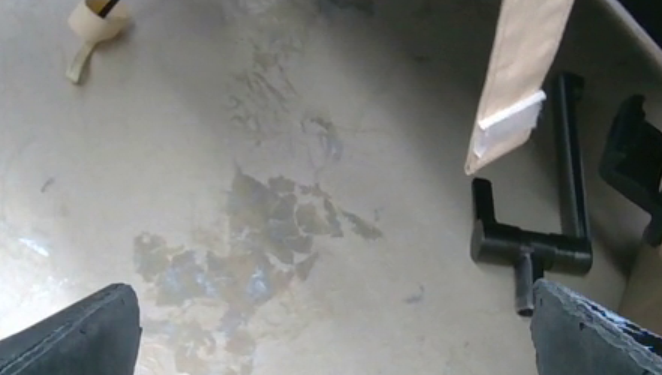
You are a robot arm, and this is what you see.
1. Checking: how far is the spot at (8, 327) from my camera right now, in inches?
15.9
2. Give me the direct distance from the spot at (457, 297) to the spot at (631, 239). I need it in inches.
6.1
3. Taking depth into account, what's the distance between the spot at (201, 71) and the spot at (367, 278), in inches?
8.9
4. Guess how far the spot at (201, 71) is from the lens. I need it in inches.
21.4
5. Tell me the distance from the viewpoint to the spot at (367, 278). I need it in inches.
17.9
6. Is the spot at (482, 204) less than 30in from the camera? (yes/no)
Yes.
7. Please report the distance between the lens and the spot at (323, 104). I need it in inches.
21.3
